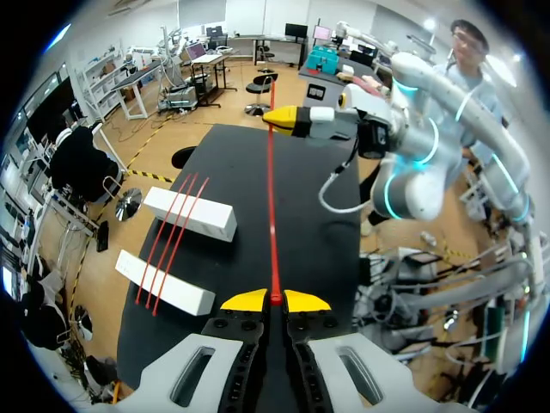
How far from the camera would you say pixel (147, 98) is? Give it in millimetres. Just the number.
2409
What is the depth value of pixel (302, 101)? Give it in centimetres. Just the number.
241.3
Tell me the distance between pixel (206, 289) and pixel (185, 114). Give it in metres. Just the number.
2.559
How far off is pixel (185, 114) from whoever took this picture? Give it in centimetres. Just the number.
206.7
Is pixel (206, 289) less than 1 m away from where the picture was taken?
Yes
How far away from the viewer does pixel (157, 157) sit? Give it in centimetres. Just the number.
166.1
